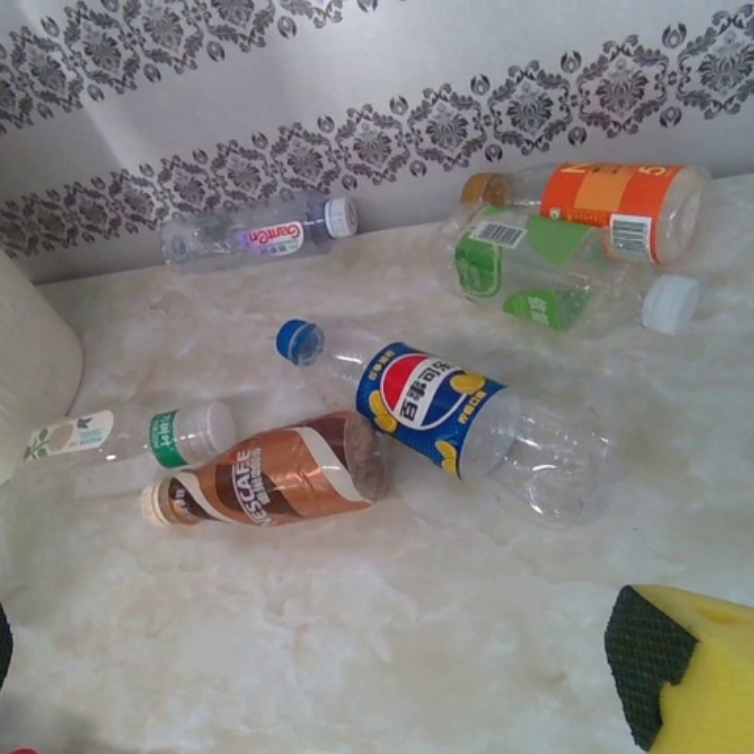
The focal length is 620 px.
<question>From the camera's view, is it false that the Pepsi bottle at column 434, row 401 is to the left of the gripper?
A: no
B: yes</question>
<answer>B</answer>
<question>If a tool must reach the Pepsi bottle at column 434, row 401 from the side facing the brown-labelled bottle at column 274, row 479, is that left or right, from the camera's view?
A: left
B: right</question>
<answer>A</answer>
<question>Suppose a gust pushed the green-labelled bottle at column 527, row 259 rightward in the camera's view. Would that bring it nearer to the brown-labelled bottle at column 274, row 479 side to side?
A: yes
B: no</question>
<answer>B</answer>
